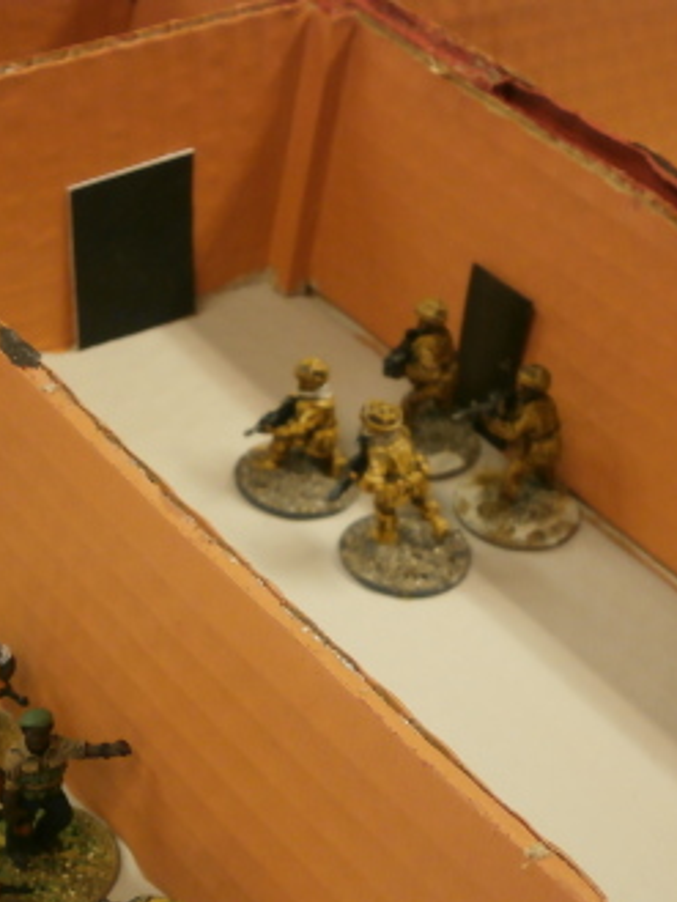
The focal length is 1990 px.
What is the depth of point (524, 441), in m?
0.36
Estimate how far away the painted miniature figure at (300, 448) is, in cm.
37.5
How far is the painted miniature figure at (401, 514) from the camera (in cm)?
37.1
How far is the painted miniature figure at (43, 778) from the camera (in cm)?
30.3
